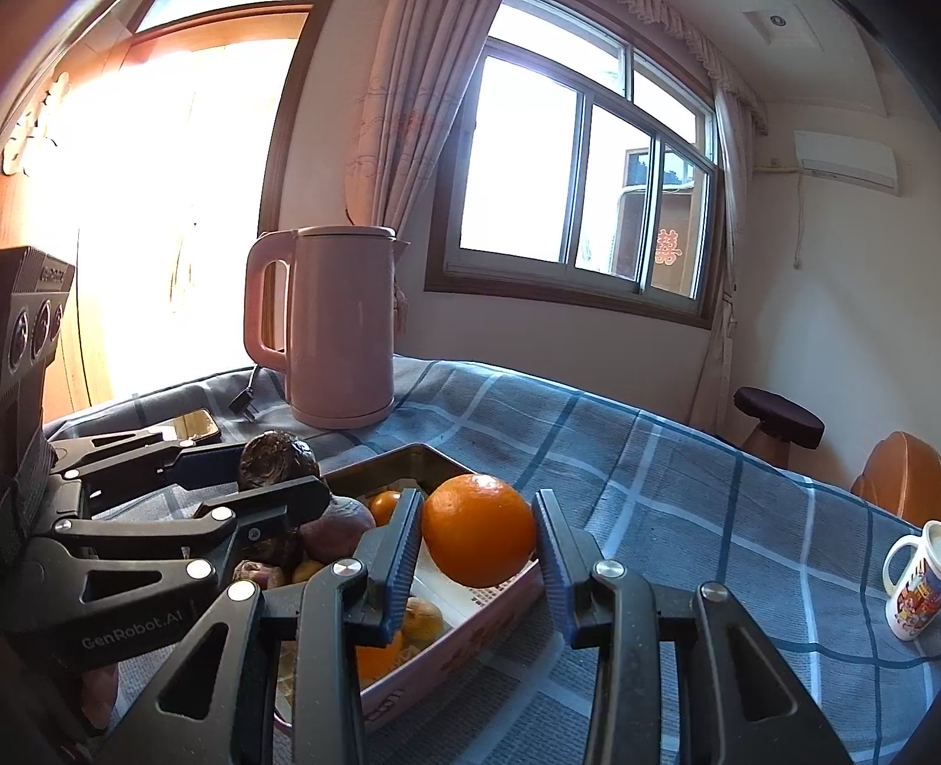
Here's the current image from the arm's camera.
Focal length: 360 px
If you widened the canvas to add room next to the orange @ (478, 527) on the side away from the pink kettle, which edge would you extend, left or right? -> Right.
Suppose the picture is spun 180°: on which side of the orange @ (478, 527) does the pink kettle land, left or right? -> Right.
